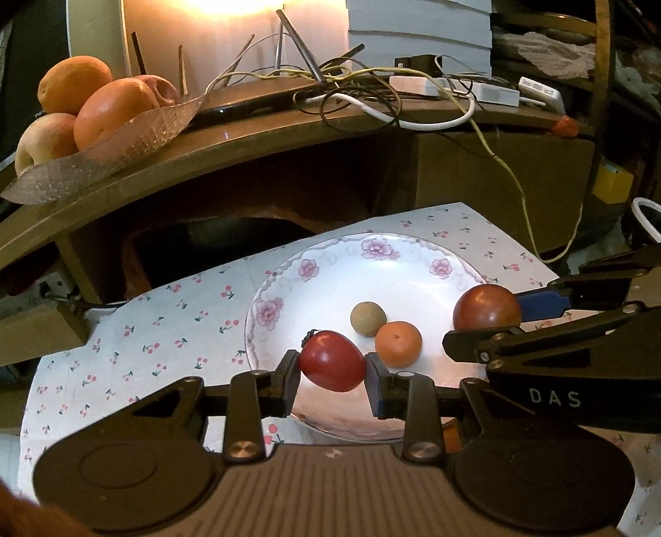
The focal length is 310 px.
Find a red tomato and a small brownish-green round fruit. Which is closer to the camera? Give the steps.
Red tomato: pixel (329, 360), depth ≈ 14.3 cm
Small brownish-green round fruit: pixel (368, 317), depth ≈ 21.5 cm
Comparison: 14.3 < 21.5
Answer: red tomato
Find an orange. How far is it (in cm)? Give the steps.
Location: (398, 342)
Edges: (375, 344), (422, 344)
Size in pixels = 422 - 375 = 47 px
Real size ≈ 3.1 cm
Distance = focal length · real size / size in pixels = 310 · 3.1 / 47 = 20.4 cm
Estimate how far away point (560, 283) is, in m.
0.136
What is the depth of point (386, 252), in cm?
26.9
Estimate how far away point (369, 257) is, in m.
0.272
